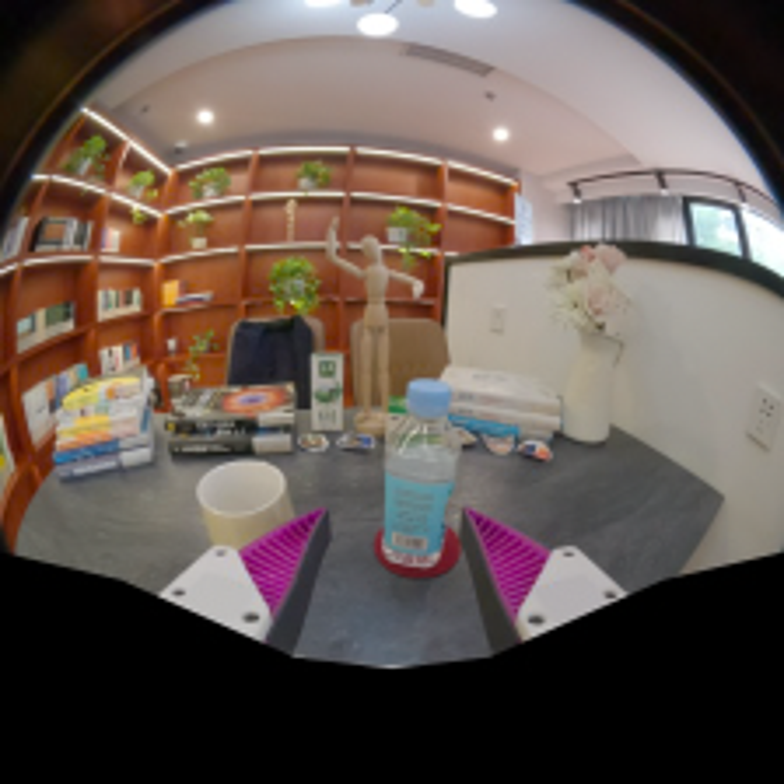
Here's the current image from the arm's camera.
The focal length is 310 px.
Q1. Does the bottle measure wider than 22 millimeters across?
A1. yes

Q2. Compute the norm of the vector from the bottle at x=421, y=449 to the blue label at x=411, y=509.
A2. 47 millimeters

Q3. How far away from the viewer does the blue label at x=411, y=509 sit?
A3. 202 millimeters

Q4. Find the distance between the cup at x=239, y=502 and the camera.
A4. 252 millimeters

